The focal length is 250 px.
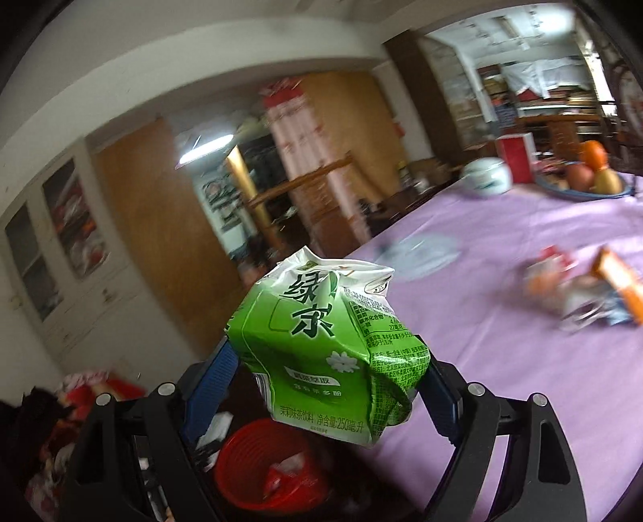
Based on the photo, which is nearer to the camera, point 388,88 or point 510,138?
point 510,138

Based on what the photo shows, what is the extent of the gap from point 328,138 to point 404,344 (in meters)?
2.105

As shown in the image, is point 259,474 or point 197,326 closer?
point 259,474

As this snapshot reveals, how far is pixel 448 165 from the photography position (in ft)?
6.773

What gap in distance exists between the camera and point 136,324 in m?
1.020

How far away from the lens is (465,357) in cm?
19.9

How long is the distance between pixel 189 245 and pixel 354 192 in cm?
144.0

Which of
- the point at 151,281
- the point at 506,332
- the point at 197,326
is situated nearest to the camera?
the point at 506,332

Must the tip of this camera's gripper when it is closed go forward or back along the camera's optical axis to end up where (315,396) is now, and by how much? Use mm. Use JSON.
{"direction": "back", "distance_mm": 28}

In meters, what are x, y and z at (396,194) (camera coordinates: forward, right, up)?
(2.387, 0.759, 0.820)

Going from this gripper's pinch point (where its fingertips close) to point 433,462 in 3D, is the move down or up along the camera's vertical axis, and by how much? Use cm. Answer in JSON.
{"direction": "down", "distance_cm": 9.7}

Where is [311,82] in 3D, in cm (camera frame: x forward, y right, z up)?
(171.4, -10.7, 169.7)

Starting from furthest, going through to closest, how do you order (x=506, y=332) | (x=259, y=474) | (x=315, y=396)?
(x=259, y=474) → (x=506, y=332) → (x=315, y=396)

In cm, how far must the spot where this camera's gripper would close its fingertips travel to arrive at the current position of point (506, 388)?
16.5

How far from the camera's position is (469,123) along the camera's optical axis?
2.088 meters

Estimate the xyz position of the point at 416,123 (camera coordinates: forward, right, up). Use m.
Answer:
(2.149, 0.998, 1.601)

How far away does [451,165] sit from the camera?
209.4 centimetres

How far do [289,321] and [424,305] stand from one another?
23.9 centimetres

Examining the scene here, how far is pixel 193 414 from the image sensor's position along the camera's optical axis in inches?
2.66

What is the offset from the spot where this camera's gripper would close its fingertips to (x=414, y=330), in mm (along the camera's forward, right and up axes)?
(135, 102, -29)

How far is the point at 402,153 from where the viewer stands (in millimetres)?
2425

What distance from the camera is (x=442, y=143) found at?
2.077m

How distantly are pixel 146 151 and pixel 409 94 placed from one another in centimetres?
247.6

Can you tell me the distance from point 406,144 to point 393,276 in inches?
103.83

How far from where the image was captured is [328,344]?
3.52 inches

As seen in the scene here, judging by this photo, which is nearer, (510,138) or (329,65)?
(510,138)

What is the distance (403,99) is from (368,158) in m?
0.879
